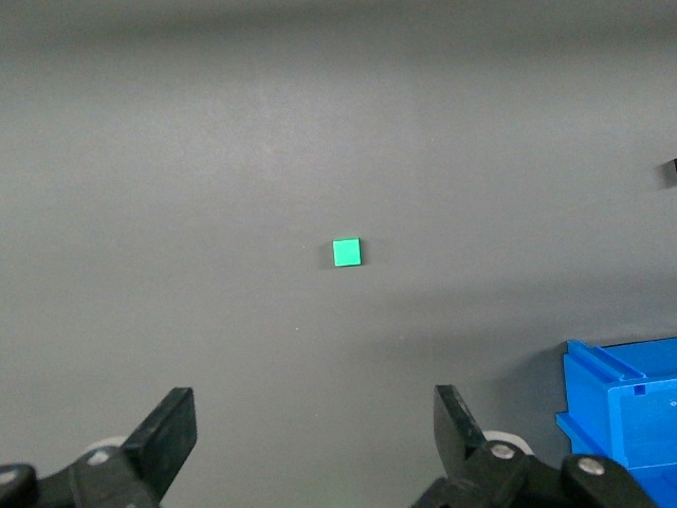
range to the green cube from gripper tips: 17 inches
